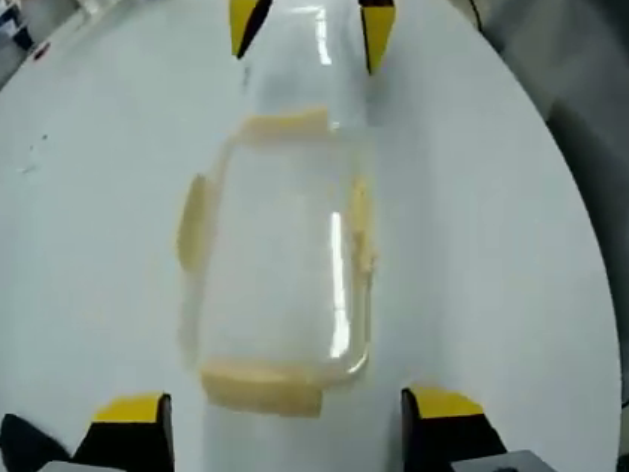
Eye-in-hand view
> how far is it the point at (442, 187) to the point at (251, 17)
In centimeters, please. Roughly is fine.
18 centimeters
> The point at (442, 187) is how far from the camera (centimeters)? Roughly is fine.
21 centimeters
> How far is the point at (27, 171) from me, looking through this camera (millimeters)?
281 millimeters
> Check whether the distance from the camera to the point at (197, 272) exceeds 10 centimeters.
yes
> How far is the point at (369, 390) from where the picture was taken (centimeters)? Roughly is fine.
15 centimeters
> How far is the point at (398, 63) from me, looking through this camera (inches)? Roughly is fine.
11 inches
